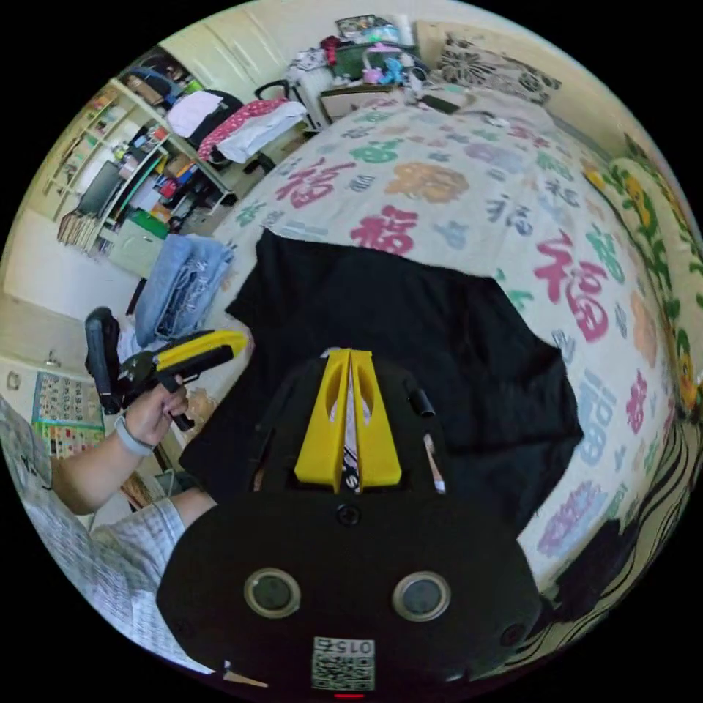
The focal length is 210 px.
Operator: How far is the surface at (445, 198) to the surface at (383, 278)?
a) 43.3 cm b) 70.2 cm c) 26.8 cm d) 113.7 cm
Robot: c
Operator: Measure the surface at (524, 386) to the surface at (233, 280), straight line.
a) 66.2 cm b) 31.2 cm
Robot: a
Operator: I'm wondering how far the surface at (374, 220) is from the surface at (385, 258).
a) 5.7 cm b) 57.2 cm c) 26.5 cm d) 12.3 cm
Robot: d
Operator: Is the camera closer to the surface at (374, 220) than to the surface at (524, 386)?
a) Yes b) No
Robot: b
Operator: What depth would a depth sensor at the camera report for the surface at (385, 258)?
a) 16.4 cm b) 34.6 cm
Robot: b
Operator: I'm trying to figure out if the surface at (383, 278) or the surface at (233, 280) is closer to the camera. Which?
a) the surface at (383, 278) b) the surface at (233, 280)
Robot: a
